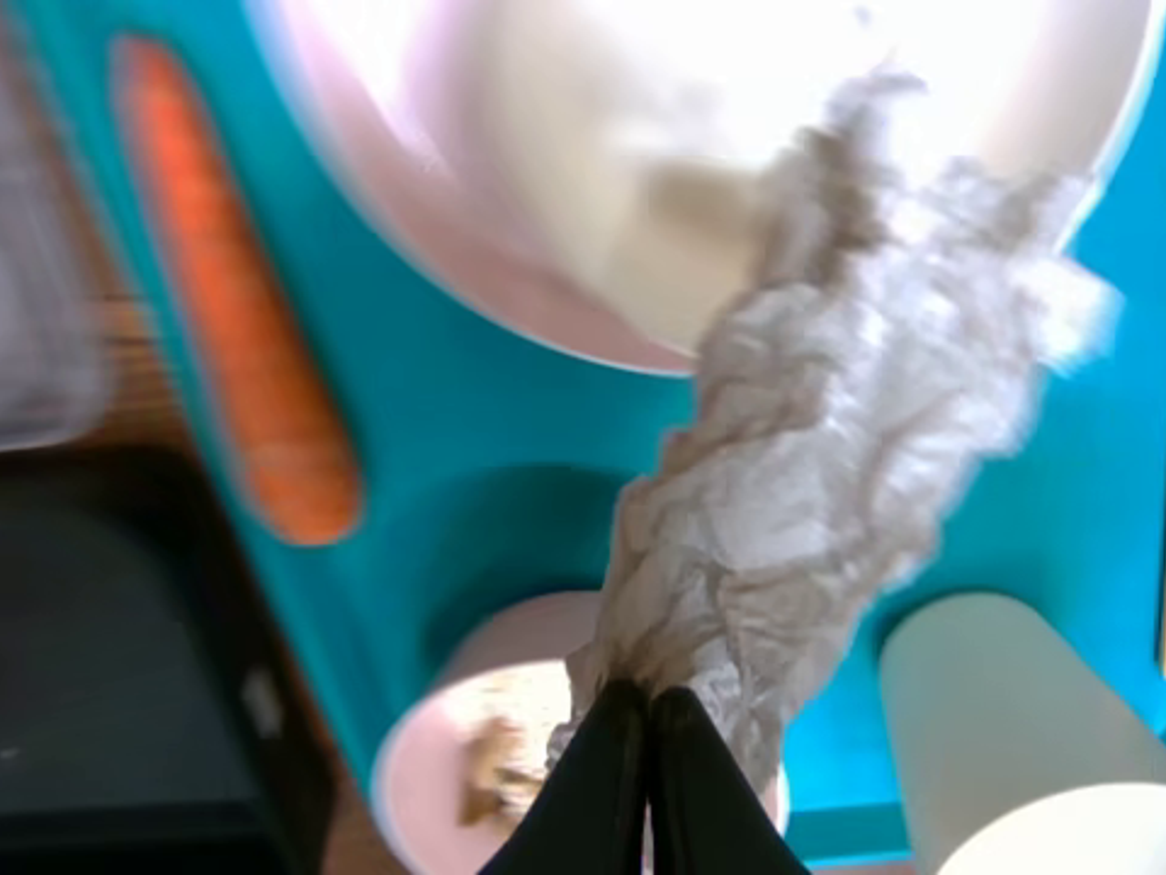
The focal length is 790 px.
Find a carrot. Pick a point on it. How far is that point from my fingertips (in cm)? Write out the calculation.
Where the fingertips would meet: at (642, 719), depth ~ 9.5 cm
Carrot: at (278, 421), depth ~ 19.9 cm
Ahead = object depth - fingertip depth = 19.9 - 9.5 = 10.4 cm
Right of the fingertips ~ -9.3 cm
Down from the fingertips ~ -3.8 cm
Straight-line distance = sqrt(ahead**2 + right**2 + down**2) = sqrt(10.4**2 + (-9.3)**2 + (-3.8)**2) = 14.5 cm
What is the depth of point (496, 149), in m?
0.187
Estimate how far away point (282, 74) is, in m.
0.184
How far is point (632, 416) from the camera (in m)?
0.224
